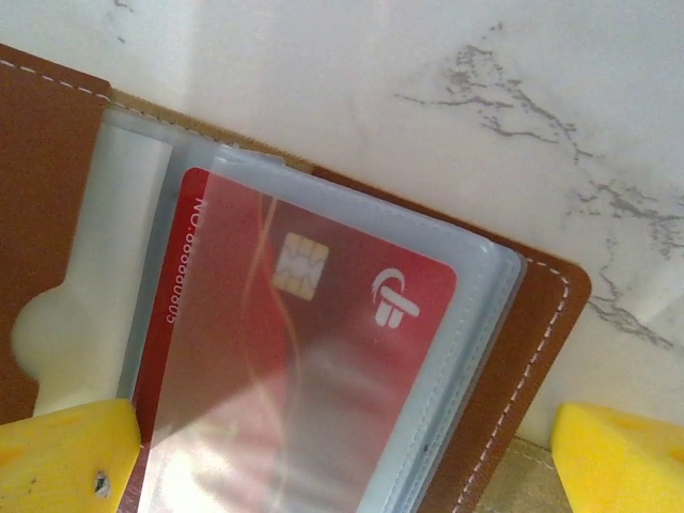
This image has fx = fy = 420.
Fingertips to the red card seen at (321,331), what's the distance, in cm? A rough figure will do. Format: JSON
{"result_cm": 3}
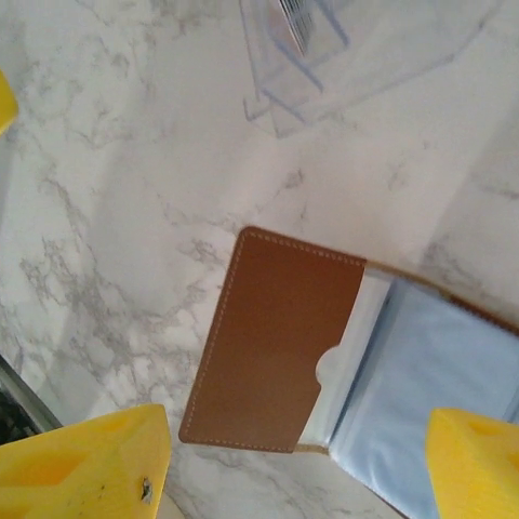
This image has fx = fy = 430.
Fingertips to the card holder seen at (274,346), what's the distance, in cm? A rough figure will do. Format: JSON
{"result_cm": 9}
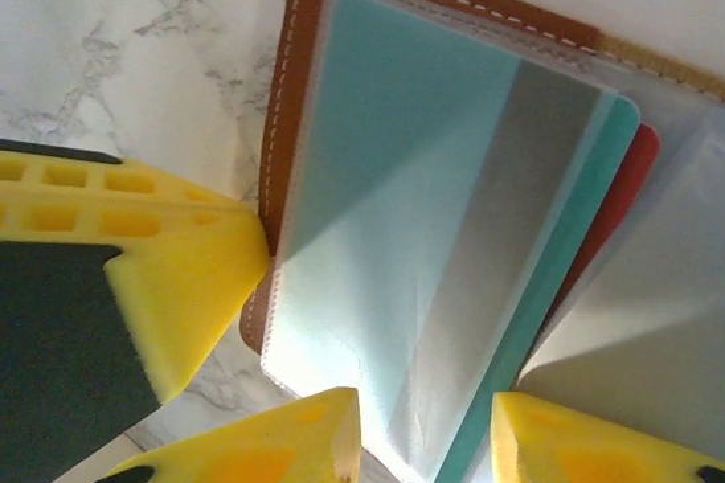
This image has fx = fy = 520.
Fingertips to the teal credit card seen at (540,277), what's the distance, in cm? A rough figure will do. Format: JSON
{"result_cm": 3}
